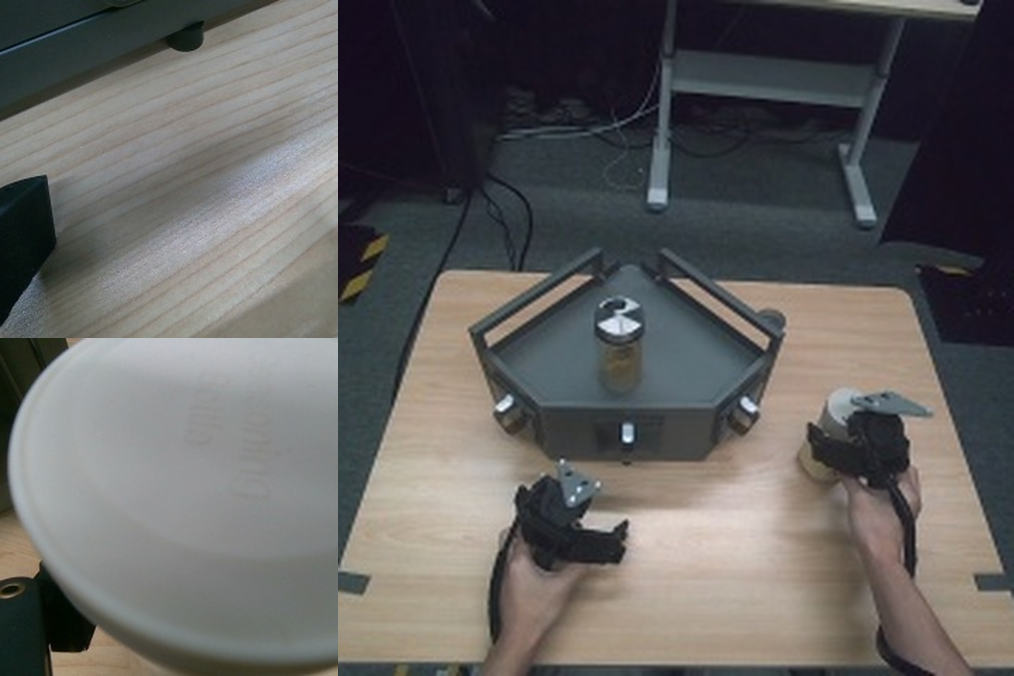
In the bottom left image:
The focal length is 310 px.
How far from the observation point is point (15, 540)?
18.8 cm

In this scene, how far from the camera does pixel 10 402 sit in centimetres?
16.1

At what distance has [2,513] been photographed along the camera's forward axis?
20.0 cm

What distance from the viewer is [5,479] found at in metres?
0.173

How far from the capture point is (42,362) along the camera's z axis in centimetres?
16.3

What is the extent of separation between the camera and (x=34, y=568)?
0.178 metres
